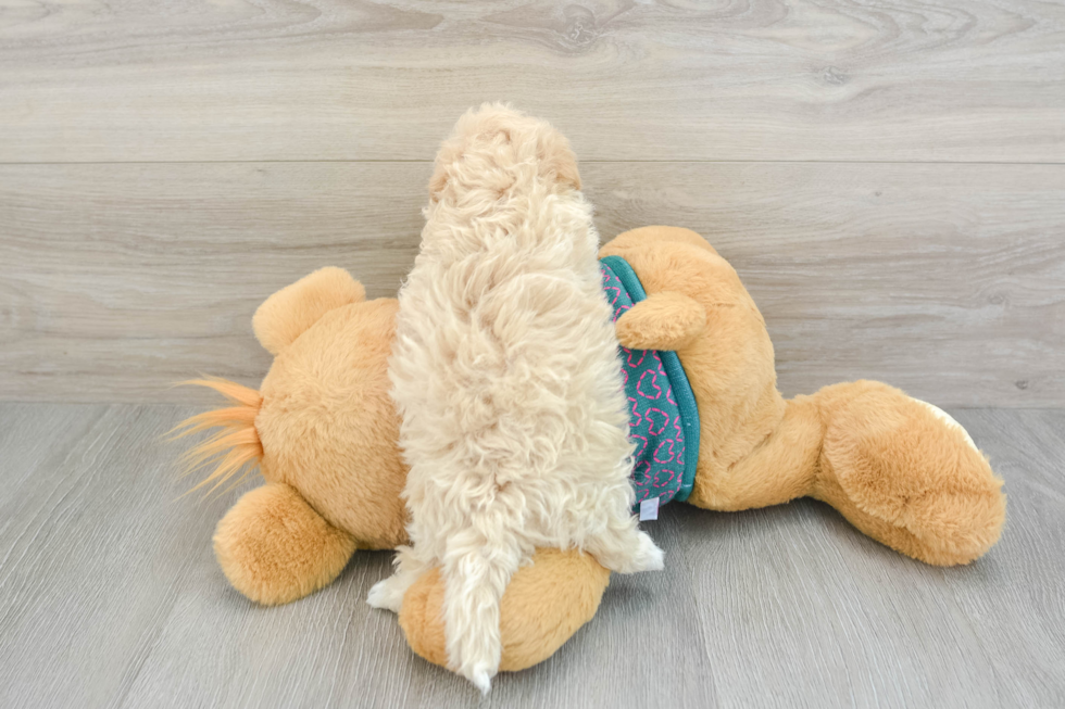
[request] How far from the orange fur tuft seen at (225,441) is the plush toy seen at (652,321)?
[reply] 23.4 cm
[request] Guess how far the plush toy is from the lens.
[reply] 42.1 cm
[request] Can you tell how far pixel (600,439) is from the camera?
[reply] 40.6 cm
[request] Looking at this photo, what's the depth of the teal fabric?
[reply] 44.3 cm
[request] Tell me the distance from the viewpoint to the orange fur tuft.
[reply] 45.6 cm
